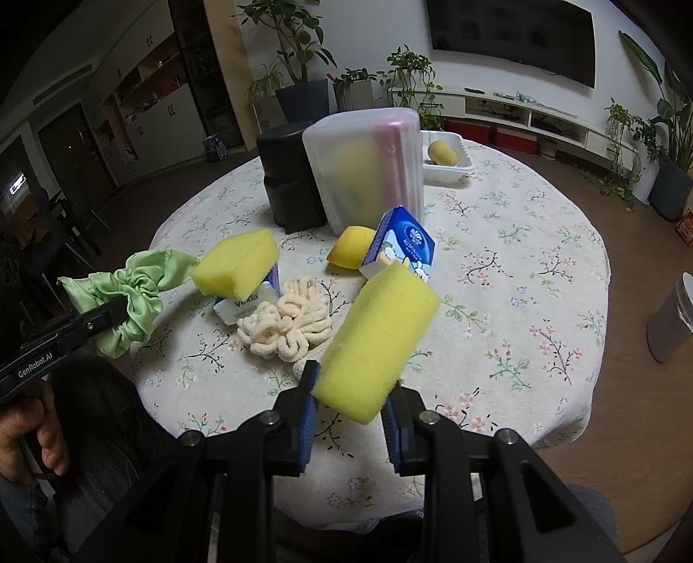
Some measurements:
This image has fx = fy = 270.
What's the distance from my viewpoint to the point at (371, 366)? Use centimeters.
10 cm
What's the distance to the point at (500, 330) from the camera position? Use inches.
7 in
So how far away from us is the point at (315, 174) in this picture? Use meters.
0.23 m
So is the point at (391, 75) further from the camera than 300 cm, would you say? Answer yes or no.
no
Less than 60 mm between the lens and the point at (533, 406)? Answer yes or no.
no
